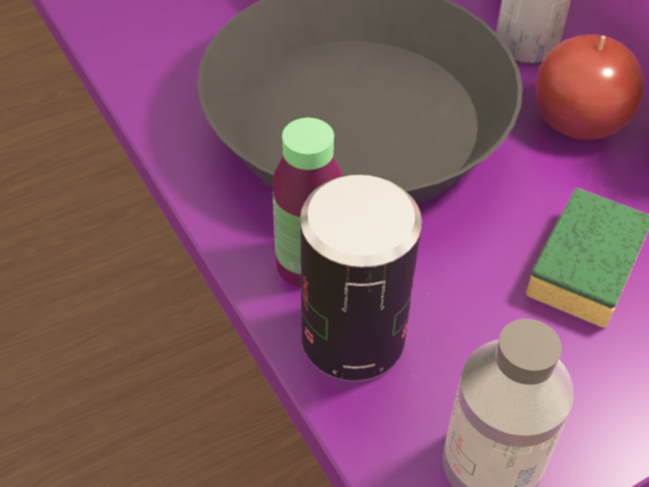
How far off is the bottle at (x=509, y=409) from the can at (x=357, y=275)?
10.4 cm.
What's the range from the camera to the can at (x=357, y=275)?
50.5 cm.
I need the depth offset of the sponge at (x=589, y=257) relative to the bottle at (x=509, y=409), please.
15.2 cm.
Is the pan at (x=365, y=83) nearer to the point the photo was taken from than the point at (x=86, y=324)?
Yes.
distance camera the point at (x=340, y=338)
55.4 cm.
